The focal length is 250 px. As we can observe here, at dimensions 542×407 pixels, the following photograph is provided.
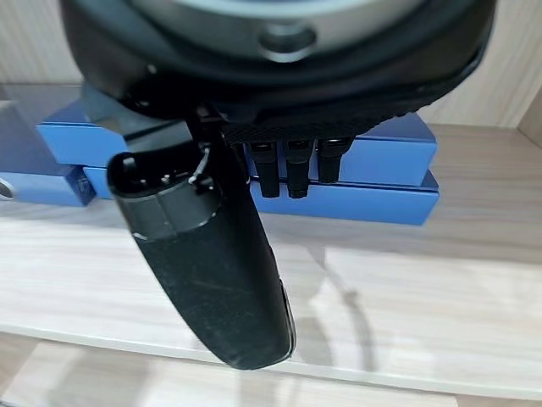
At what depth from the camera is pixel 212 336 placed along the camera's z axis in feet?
0.243

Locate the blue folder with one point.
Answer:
(373,181)

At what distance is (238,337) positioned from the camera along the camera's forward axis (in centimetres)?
7.6

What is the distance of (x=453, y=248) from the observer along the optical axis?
0.215 m

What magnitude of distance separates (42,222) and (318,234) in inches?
10.04

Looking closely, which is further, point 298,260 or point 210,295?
point 298,260

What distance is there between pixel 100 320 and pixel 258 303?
16.5 cm

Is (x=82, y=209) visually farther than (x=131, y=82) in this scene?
Yes

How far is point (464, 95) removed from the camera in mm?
363

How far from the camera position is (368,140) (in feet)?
0.634

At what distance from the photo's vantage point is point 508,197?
262 millimetres

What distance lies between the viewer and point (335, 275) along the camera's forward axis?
198 mm

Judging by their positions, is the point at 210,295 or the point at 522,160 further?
the point at 522,160

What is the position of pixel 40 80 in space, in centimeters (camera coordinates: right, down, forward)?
(-38.3, -22.0, 42.5)

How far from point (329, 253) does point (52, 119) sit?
0.261 m

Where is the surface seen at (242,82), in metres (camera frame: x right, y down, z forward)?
(-0.005, -0.023, 0.045)

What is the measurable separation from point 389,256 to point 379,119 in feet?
0.554

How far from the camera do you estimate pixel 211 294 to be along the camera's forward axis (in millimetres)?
65
